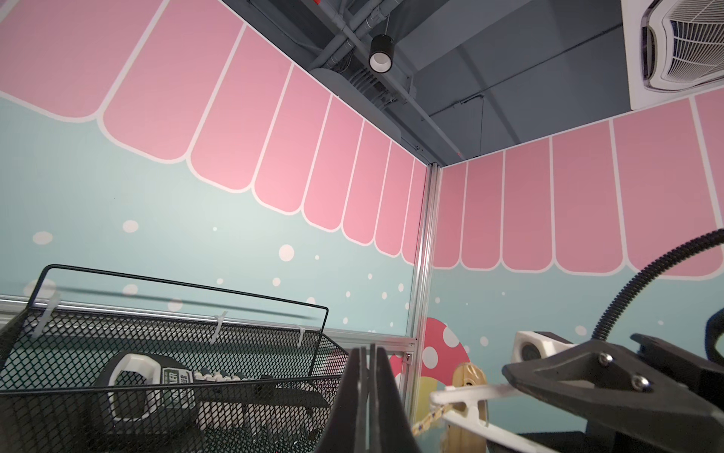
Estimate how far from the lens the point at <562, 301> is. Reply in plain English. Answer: The range from the camera to the point at <562, 301> is 49.0 cm.
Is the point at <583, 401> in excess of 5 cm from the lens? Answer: Yep.
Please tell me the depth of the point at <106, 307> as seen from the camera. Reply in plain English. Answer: Along the camera's viewing axis, the point at <106, 307> is 29.4 cm out.
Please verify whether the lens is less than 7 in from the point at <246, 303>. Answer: Nope.
